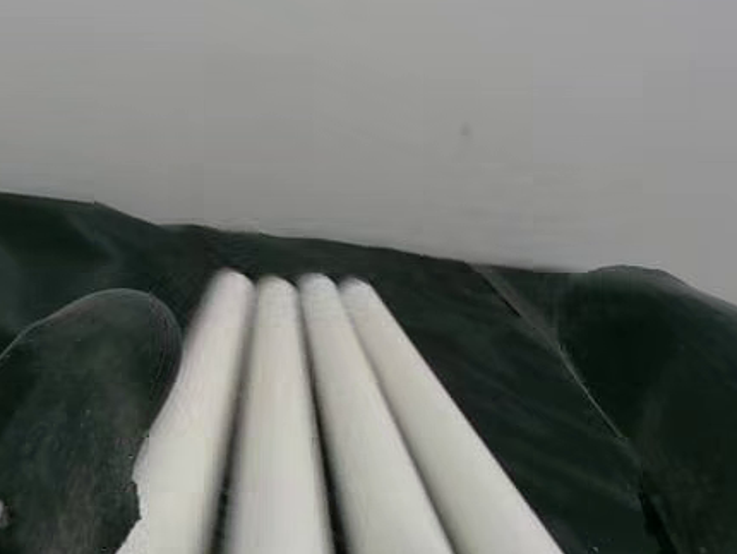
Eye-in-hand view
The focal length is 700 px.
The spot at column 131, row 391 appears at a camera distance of 80 millimeters.
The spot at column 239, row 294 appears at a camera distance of 439 millimeters.
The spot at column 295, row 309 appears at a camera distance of 445 millimeters.
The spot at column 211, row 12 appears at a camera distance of 526 millimeters.
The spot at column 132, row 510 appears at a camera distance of 85 millimeters.
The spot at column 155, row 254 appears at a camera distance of 504 millimeters.
